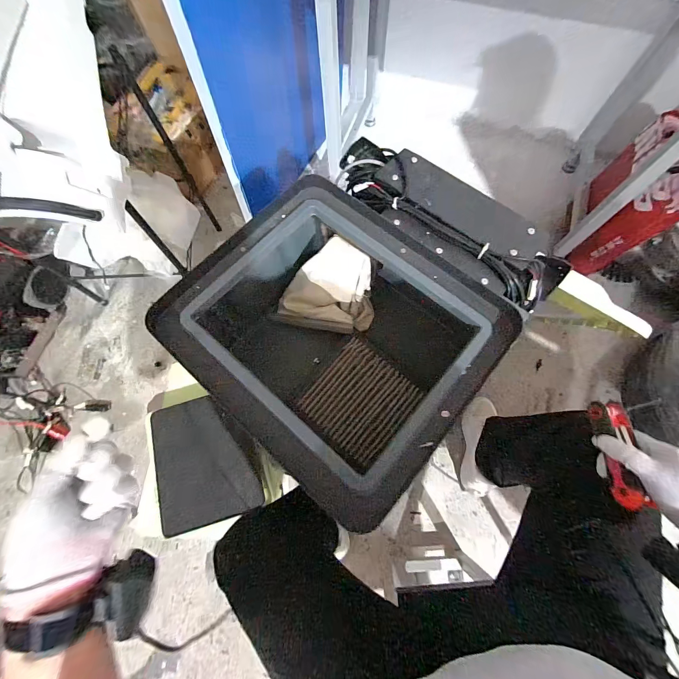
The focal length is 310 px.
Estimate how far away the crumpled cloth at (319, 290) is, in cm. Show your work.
Edges: (335, 235), (334, 332)
Physical size across the line of sight ≈ 18.5 cm
Size in pixels = √((335 - 334)² + (332 - 235)²) = 97 px
Distance from the camera = focal length × physical size / size in pixels = 310 × 18.5 / 97 = 59.1 cm
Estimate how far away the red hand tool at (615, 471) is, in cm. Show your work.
Edges: (604, 402), (636, 512)
Physical size across the line of sight ≈ 14.4 cm
Size in pixels = √((636 - 604)² + (512 - 402)²) = 115 px
Distance from the camera = focal length × physical size / size in pixels = 310 × 14.4 / 115 = 38.8 cm
